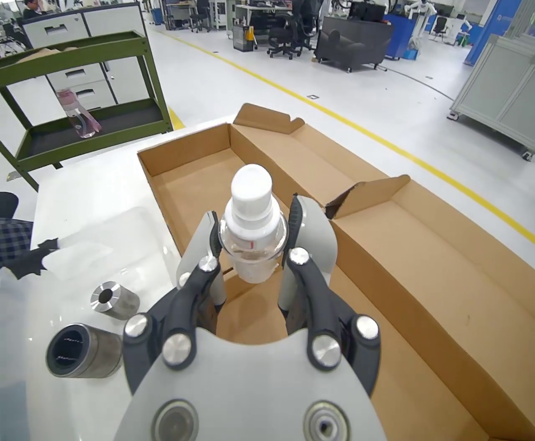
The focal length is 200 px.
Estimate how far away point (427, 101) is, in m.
2.11
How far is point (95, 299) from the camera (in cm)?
23.4
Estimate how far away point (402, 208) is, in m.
0.38
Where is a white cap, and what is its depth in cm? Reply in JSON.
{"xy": [252, 188], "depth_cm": 8.0}
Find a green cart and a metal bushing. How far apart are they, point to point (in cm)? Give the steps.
Green cart: at (95, 54), depth: about 63.4 cm
Metal bushing: at (113, 299), depth: about 23.4 cm
Offset across the image: about 76.4 cm
Depth offset = 63.4 - 23.4 = 40.0 cm
Distance = sqrt(offset across the image^2 + depth offset^2) = sqrt(76.4^2 + 40.0^2) = 86.2 cm
